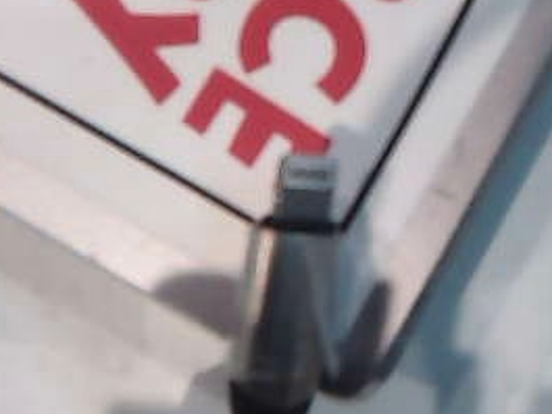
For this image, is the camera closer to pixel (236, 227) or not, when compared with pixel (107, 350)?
yep
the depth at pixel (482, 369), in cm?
12.0 centimeters
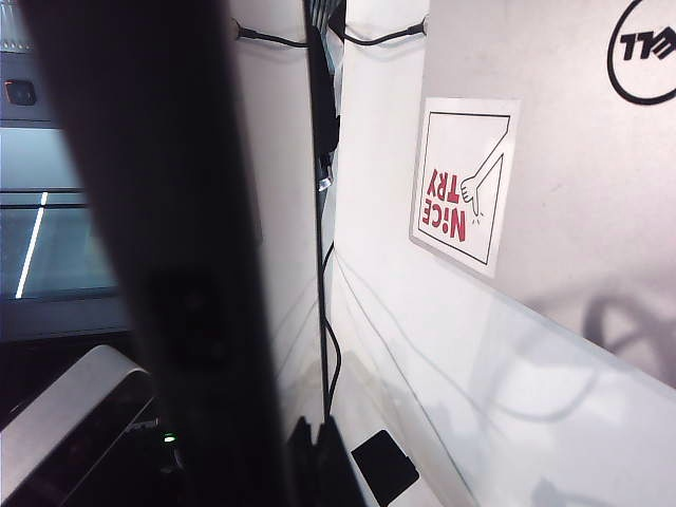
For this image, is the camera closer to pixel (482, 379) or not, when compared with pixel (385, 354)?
yep
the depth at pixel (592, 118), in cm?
19.0 centimeters
